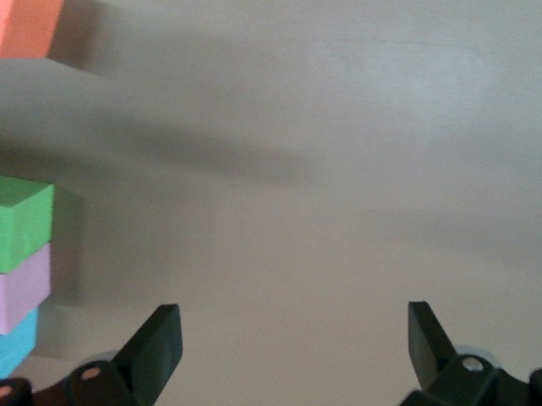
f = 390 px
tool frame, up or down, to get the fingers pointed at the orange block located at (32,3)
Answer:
Up
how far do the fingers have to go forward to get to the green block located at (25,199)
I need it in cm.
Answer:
16.2 cm
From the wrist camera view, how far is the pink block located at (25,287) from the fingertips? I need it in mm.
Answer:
318 mm
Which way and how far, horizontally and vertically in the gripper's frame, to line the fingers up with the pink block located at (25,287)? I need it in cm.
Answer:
Left: 25.5 cm and down: 6.8 cm
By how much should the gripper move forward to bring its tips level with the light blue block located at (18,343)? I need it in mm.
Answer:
194 mm
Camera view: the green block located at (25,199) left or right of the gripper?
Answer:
Left
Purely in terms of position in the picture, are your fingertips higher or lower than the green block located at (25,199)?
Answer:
Lower
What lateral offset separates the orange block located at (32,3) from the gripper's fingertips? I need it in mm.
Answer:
Left: 200 mm
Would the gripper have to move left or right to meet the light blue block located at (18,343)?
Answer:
Left
